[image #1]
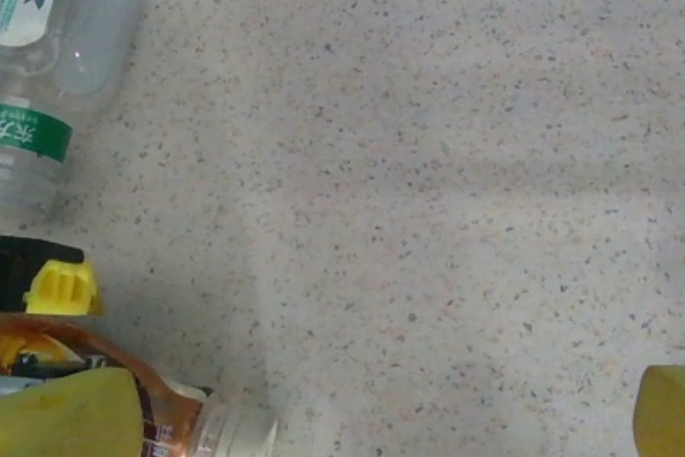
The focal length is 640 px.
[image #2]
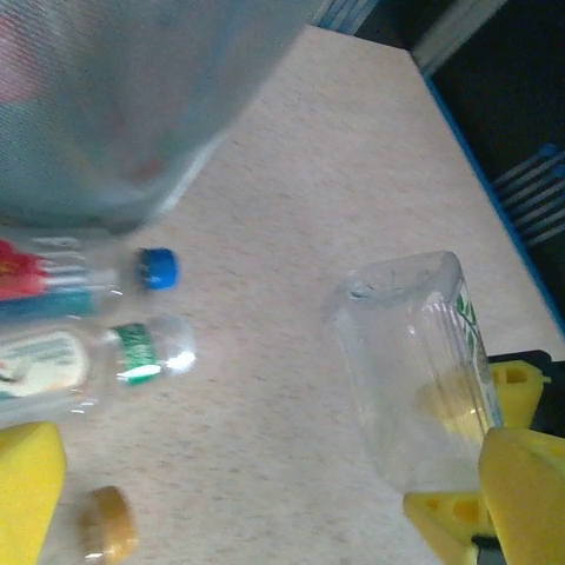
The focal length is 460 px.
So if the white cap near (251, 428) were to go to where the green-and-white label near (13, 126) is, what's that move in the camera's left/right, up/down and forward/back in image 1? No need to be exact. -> 5 in left, 5 in up, 2 in forward.
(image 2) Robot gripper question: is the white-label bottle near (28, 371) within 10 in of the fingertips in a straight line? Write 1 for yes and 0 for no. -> 1
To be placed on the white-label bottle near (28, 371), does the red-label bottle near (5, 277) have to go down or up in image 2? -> Down.
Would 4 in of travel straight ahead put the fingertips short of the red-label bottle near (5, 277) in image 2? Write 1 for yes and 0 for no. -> 1
